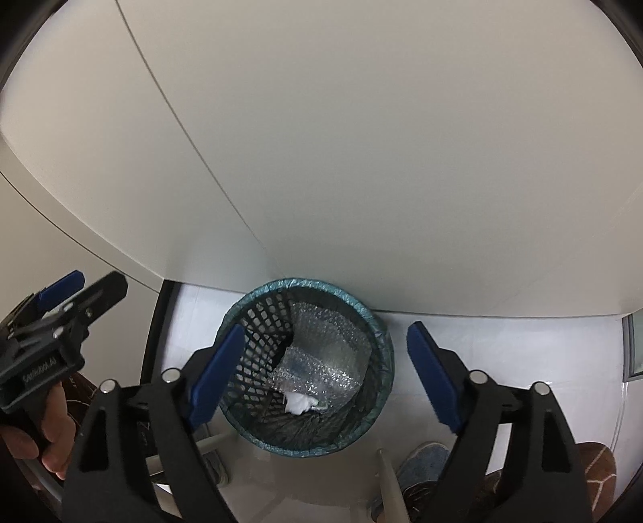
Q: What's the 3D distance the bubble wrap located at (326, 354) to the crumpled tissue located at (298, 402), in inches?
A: Around 4.7 inches.
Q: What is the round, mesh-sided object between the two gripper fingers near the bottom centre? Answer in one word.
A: Bin
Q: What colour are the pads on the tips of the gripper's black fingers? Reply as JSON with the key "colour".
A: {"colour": "blue"}
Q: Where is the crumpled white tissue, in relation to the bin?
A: The crumpled white tissue is inside the bin.
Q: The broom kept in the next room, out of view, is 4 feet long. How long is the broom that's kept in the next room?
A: The broom is 4 feet long.
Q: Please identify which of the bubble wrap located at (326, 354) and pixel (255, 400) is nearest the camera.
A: Pixel (255, 400) is closer.
